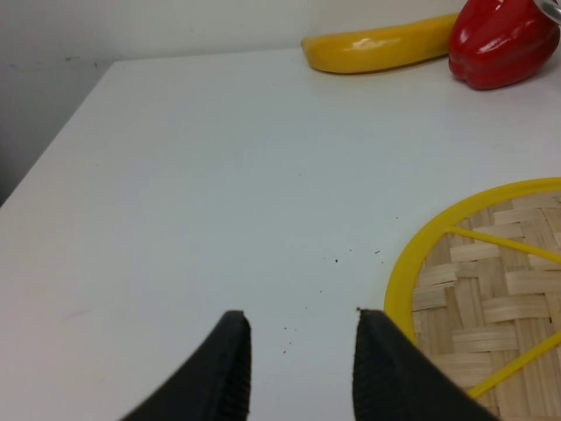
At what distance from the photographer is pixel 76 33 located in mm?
584

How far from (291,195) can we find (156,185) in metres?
0.11

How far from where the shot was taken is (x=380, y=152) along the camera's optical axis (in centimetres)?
40.3

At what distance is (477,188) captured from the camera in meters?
0.36

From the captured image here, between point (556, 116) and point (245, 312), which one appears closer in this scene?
point (245, 312)

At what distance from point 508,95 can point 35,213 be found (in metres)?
0.39

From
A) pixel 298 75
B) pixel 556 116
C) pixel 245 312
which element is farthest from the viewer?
pixel 298 75

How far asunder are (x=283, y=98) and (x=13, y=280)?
0.880 feet

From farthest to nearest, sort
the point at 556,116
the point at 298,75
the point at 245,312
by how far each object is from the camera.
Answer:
the point at 298,75, the point at 556,116, the point at 245,312

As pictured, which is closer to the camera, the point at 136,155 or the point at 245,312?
the point at 245,312

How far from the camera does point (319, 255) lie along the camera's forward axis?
12.99 inches

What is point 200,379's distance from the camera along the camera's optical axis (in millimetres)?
85

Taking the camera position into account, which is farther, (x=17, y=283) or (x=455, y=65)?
(x=455, y=65)

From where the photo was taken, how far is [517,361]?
0.755 feet

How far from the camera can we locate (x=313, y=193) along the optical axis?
0.38 m

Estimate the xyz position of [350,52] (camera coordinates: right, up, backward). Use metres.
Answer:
(0.064, 0.145, -0.484)

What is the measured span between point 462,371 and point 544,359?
0.04 metres

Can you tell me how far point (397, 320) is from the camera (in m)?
0.26

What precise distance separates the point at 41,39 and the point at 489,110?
478mm

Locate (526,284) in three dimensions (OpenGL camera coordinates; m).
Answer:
(0.122, -0.037, -0.260)

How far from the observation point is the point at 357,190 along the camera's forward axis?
0.37m

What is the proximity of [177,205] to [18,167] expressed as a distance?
1.487 ft

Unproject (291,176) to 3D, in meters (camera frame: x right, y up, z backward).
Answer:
(0.009, 0.025, -0.395)
